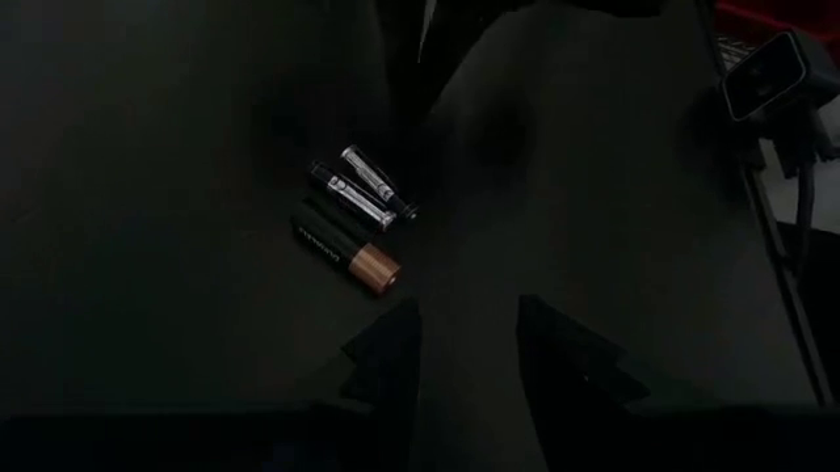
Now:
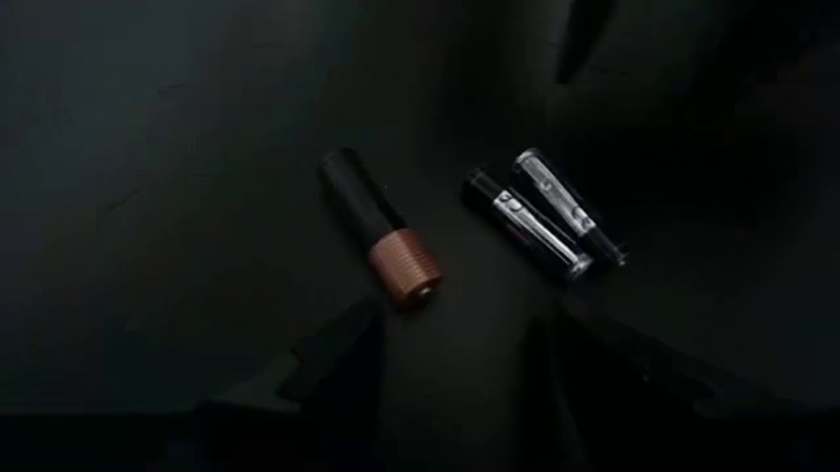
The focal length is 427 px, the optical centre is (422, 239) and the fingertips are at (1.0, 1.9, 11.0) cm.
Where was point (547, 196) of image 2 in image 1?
[363, 177]
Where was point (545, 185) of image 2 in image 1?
[361, 170]
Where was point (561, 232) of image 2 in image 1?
[374, 199]
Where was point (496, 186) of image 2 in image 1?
[329, 174]
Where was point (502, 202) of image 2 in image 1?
[332, 184]
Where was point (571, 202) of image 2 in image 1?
[378, 180]
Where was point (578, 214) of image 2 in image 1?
[382, 188]
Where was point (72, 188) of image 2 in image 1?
out of view
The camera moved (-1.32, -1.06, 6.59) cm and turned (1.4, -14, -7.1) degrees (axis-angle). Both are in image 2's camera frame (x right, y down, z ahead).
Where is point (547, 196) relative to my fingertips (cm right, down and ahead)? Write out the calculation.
Match in image 1: (363, 177)
Lens distortion: small
With the camera's turn undone = (363, 177) rotated by (-1.4, 14, 7.1) degrees = (475, 187)
Parallax in x = 475 - 547 = -72 px
Pixels from centre = 475 - 422 = 53 px
Depth = (focal length * move right - pixels from centre * move ahead) / parallax = (427 * (-1.32) - 53 * 6.59) / (-72) = (-563.64 - 349.27) / (-72) = -912.91 / (-72) = 12.7 cm
Right of the camera = (x - centre x) * depth / focal length = (547 - 422) * 12.7 / 427 = 3.7 cm
Down from the camera = (y - centre y) * depth / focal length = (196 - 239) * 12.7 / 427 = -1.3 cm
Offset = (right, down, depth) - fingertips = (3.7, -1.3, 12.7) - (1.0, 1.9, 11.0) = (2.7, -3.2, 1.7) cm
Between the fingers? no
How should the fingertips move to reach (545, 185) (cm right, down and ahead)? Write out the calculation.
Match in image 1: (361, 170)
Lens distortion: small
With the camera's turn undone = (361, 170) rotated by (-1.4, 14, 7.1) degrees = (474, 180)
Parallax in x = 474 - 545 = -71 px
Pixels from centre = 474 - 422 = 52 px
Depth = (focal length * move right - pixels from centre * move ahead) / parallax = (427 * (-1.32) - 52 * 6.59) / (-71) = (-563.64 - 342.68) / (-71) = -906.32 / (-71) = 12.8 cm
Right of the camera = (x - centre x) * depth / focal length = (545 - 422) * 12.8 / 427 = 3.7 cm
Down from the camera = (y - centre y) * depth / focal length = (185 - 239) * 12.8 / 427 = -1.6 cm
Offset = (right, down, depth) - fingertips = (3.7, -1.6, 12.8) - (1.0, 1.9, 11.0) = (2.7, -3.5, 1.8) cm
Between the fingers? no
